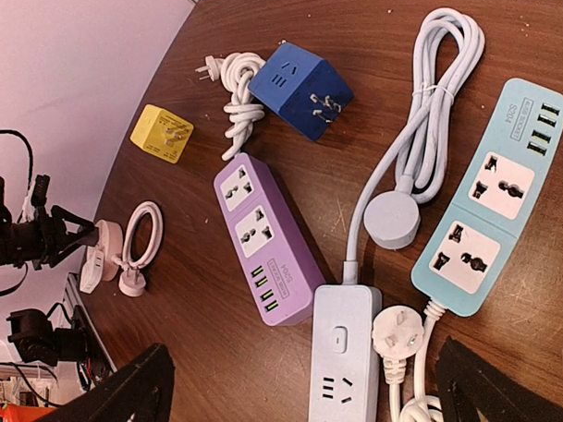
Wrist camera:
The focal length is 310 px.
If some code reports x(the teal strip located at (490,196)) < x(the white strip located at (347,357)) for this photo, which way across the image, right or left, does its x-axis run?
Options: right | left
left
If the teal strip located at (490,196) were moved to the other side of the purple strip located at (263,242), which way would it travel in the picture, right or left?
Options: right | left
left
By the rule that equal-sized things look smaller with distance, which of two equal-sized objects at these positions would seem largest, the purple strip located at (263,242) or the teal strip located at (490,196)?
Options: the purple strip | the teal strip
the teal strip
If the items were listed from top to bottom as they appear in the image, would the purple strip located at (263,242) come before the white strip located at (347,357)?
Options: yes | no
yes
